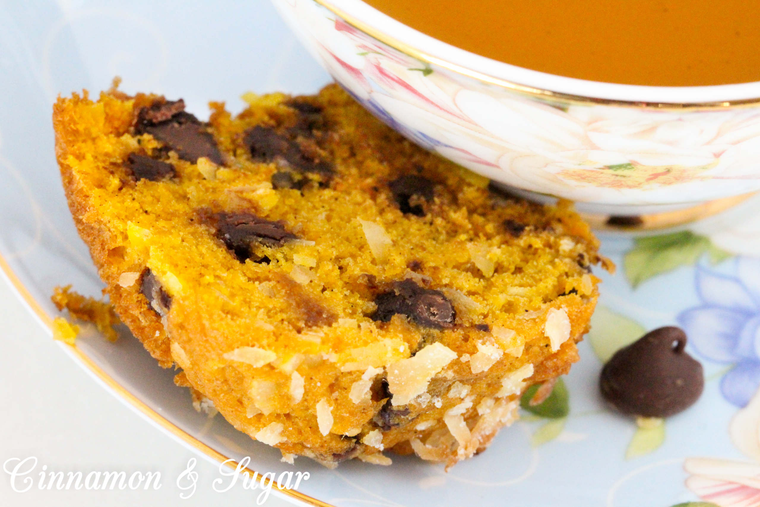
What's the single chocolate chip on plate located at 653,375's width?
Close to 0.012 m.

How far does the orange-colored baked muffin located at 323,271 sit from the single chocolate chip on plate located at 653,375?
Around 0.041 m.

